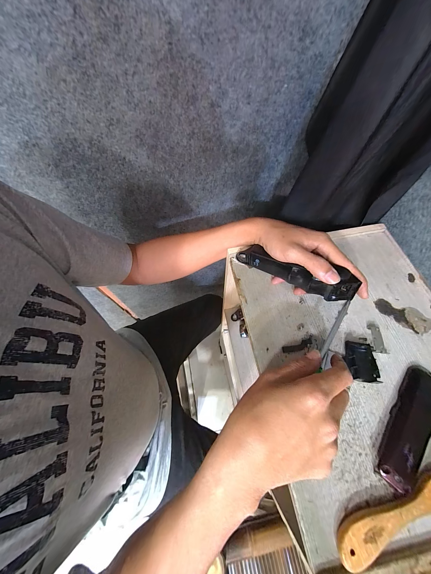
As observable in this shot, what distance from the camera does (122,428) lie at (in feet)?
1.01

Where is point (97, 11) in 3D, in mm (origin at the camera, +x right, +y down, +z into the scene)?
(-134, -313, 226)

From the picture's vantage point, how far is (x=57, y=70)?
259mm

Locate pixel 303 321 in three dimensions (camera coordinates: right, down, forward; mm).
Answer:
(135, 52, 305)

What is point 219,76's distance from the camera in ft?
0.98

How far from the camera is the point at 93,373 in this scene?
0.27 meters

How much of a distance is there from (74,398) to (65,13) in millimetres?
437

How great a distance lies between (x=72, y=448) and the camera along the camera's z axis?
0.21 metres

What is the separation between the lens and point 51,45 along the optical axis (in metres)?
0.24

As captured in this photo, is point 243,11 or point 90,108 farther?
point 90,108

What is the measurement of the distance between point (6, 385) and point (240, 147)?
0.48 m

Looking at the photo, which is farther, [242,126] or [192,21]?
[242,126]

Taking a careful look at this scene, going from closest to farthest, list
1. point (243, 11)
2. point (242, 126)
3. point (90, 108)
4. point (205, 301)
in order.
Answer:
point (243, 11) → point (90, 108) → point (242, 126) → point (205, 301)

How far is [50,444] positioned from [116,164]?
1.393 ft

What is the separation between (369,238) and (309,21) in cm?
33.0

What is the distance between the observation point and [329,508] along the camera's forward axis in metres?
0.21

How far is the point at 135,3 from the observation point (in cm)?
22.8

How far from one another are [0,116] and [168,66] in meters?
0.25

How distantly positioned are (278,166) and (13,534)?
63.0cm

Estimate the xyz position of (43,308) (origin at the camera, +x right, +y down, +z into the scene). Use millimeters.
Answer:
(-191, 24, 221)

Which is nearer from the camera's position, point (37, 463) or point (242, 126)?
point (37, 463)

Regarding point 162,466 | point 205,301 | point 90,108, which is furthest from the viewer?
point 205,301

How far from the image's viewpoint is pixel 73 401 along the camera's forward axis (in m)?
0.23
